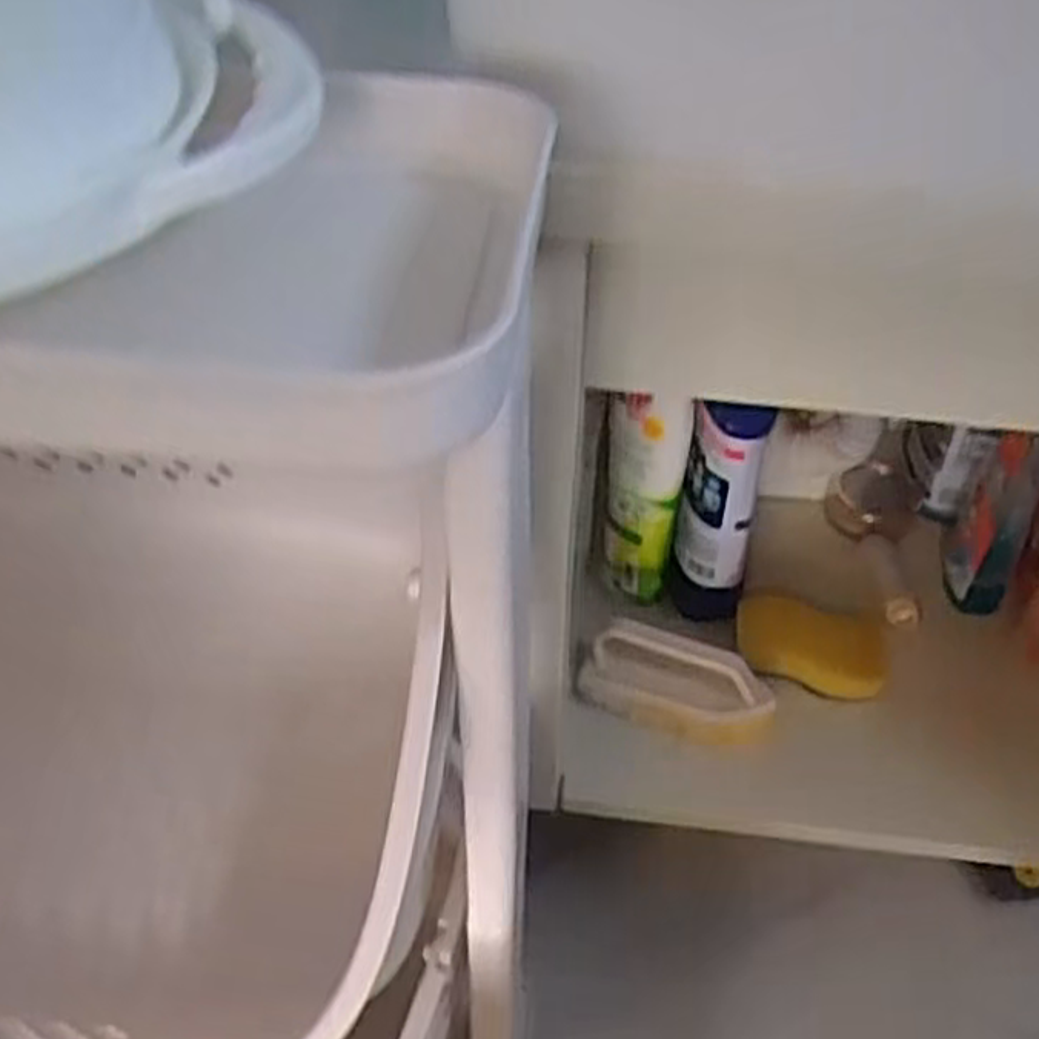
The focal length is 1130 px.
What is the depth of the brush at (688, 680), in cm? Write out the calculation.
Edge pixels: (586, 652), (774, 713)
Physical size across the view ≈ 14.2 cm
Apparent size = √((774 − 586)² + (713 − 652)²) = 198 px
Depth = focal length × physical size ÷ apparent size = 1130 × 14.2 ÷ 198 = 81.0 cm
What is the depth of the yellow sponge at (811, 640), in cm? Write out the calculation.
Edge pixels: (735, 625), (888, 669)
Physical size across the view ≈ 12.1 cm
Apparent size = √((888 − 735)² + (669 − 625)²) = 159 px
Depth = focal length × physical size ÷ apparent size = 1130 × 12.1 ÷ 159 = 86.0 cm
